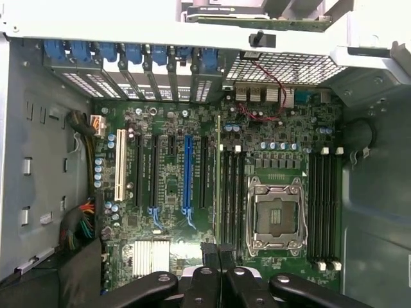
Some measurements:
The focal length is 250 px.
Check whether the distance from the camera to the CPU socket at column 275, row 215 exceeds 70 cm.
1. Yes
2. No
2. No
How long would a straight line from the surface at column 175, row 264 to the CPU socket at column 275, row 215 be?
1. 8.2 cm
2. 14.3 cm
2. 14.3 cm
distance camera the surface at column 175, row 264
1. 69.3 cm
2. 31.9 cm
2. 31.9 cm
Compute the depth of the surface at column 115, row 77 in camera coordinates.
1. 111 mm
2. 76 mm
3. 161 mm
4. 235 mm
4. 235 mm
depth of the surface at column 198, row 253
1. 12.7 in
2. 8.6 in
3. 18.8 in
1. 12.7 in
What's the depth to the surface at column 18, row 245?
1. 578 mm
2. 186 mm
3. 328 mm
2. 186 mm
